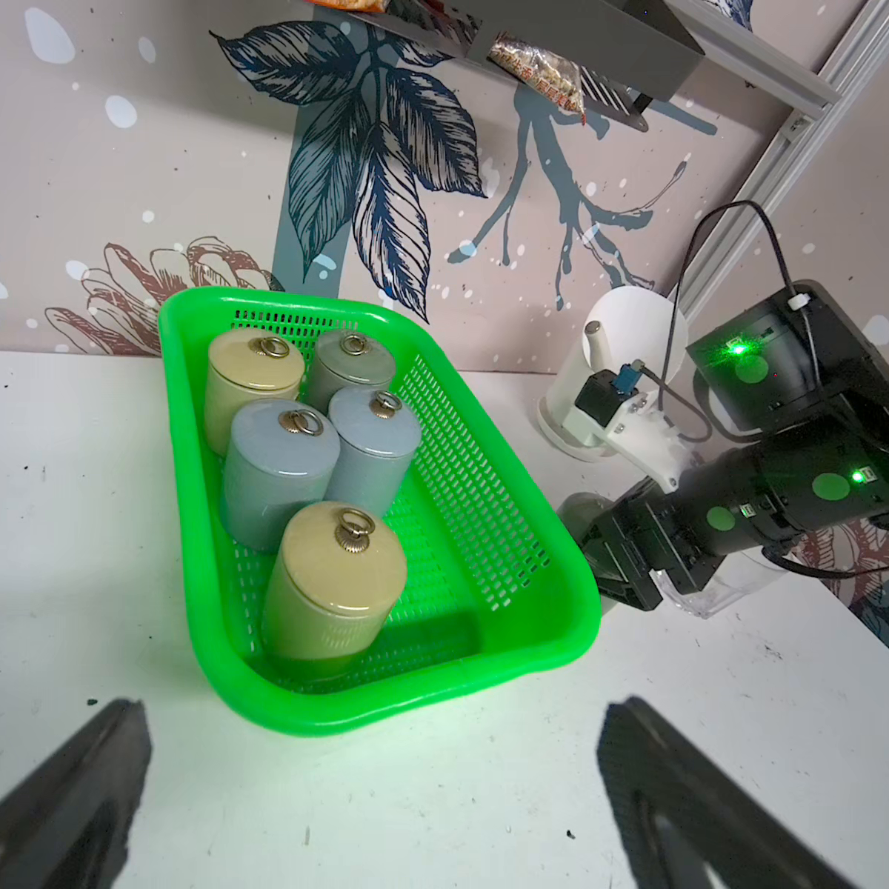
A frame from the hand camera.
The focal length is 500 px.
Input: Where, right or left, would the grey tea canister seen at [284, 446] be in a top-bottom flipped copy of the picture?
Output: left
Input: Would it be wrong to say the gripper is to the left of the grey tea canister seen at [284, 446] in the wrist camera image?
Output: yes
